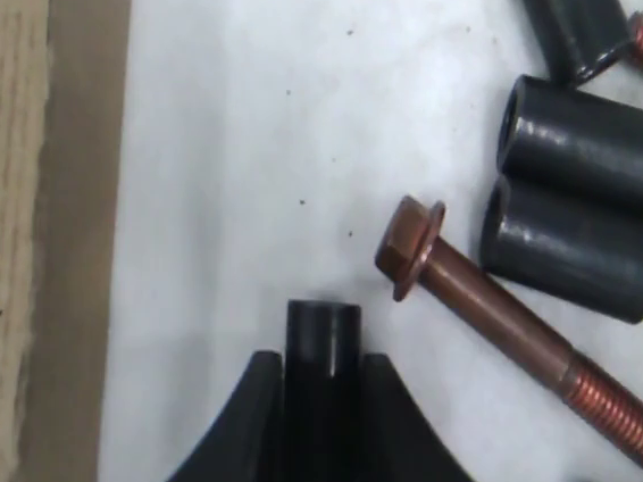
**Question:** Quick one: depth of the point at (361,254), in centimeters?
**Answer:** 13.4 centimeters

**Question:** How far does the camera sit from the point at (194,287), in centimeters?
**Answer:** 13.4 centimeters

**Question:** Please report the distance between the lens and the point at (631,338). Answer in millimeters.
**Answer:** 135 millimeters

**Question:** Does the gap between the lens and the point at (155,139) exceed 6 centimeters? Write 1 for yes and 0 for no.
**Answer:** 1

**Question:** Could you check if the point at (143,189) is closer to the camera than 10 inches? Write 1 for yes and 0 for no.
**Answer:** 1

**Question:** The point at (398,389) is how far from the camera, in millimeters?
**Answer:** 102 millimeters

